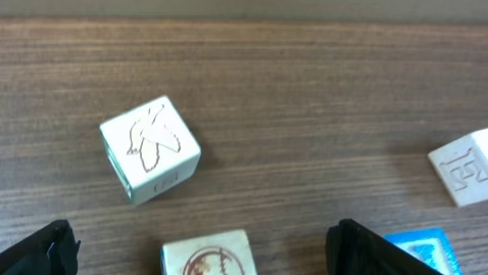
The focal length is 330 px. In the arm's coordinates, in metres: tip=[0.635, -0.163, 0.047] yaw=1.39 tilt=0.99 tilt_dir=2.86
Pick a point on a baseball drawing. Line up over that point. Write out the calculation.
Baseball drawing: pixel (208, 270)
Going straight down, the gripper lands at: (193, 250)
Offset right in the image ≈ 0.006 m
Offset up in the image ≈ -0.006 m
Image right, in the arm's axes = (cos(yaw), sin(yaw)) = (cos(1.39), sin(1.39)) = (0.180, 0.984)
Image up, in the arm's axes = (-sin(yaw), cos(yaw)) = (-0.984, 0.180)
Move = offset right × image right + offset up × image up = 0.006 × (0.180, 0.984) + (-0.006) × (-0.984, 0.180) = (0.007, 0.005) m
Target = tip + move = (0.635, -0.163) + (0.007, 0.005) = (0.642, -0.158) m
Length of the move = √(0.007² + 0.005²) = 0.009 m
Lined up already (within 0.02 m)? 0.009 < 0.02, so yes
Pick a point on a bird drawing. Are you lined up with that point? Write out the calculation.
Bird drawing: pixel (151, 148)
Going straight down, the gripper lands at: (193, 250)
Offset right in the image ≈ -0.018 m
Offset up in the image ≈ 0.037 m
Image right, in the arm's axes = (cos(yaw), sin(yaw)) = (cos(1.39), sin(1.39)) = (0.180, 0.984)
Image up, in the arm's axes = (-sin(yaw), cos(yaw)) = (-0.984, 0.180)
Move = offset right × image right + offset up × image up = -0.018 × (0.180, 0.984) + 0.037 × (-0.984, 0.180) = (-0.040, -0.011) m
Target = tip + move = (0.635, -0.163) + (-0.040, -0.011) = (0.595, -0.174) m
Length of the move = √((-0.040)² + (-0.011)²) = 0.041 m
Lined up (within 0.02 m)? 0.041 ≥ 0.02, so no
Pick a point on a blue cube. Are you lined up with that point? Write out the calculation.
Blue cube: pixel (427, 248)
Going straight down, the gripper lands at: (193, 250)
Offset right in the image ≈ 0.091 m
Offset up in the image ≈ 0.002 m
Image right, in the arm's axes = (cos(yaw), sin(yaw)) = (cos(1.39), sin(1.39)) = (0.180, 0.984)
Image up, in the arm's axes = (-sin(yaw), cos(yaw)) = (-0.984, 0.180)
Move = offset right × image right + offset up × image up = 0.091 × (0.180, 0.984) + 0.002 × (-0.984, 0.180) = (0.014, 0.090) m
Target = tip + move = (0.635, -0.163) + (0.014, 0.090) = (0.649, -0.073) m
Length of the move = √(0.014² + 0.090²) = 0.091 m
Lined up (within 0.02 m)? 0.091 ≥ 0.02, so no
